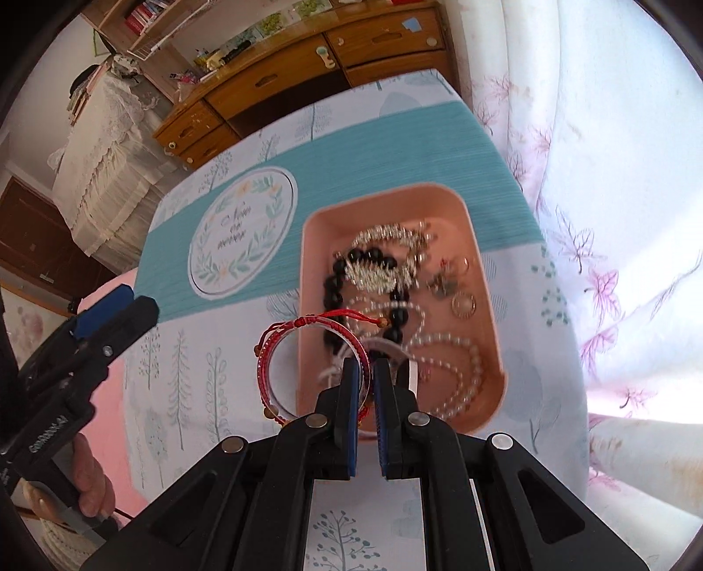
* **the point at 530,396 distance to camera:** 16.0 cm
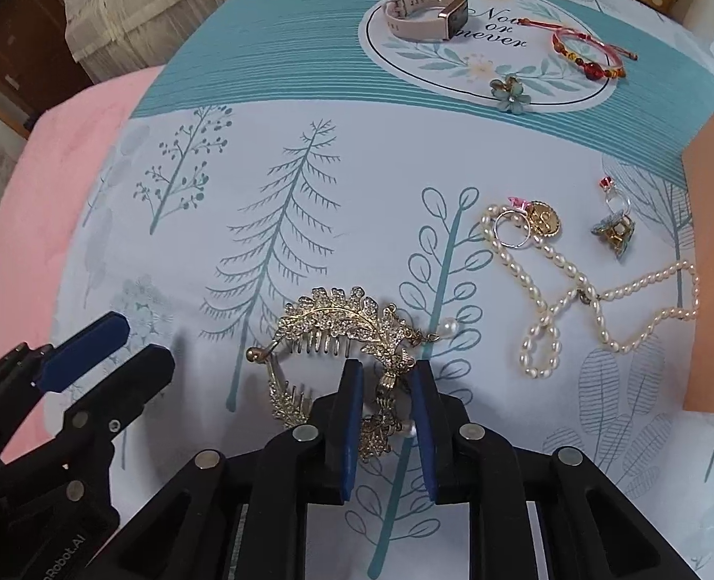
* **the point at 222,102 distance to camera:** 20.1 cm
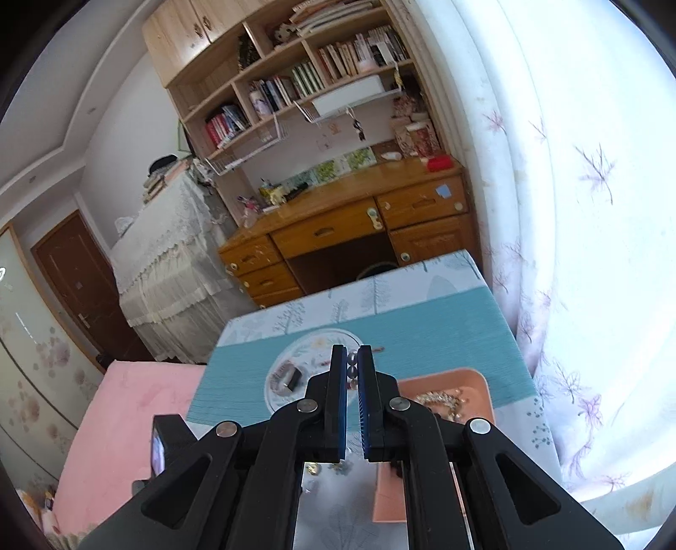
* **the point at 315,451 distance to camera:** 6.3 cm
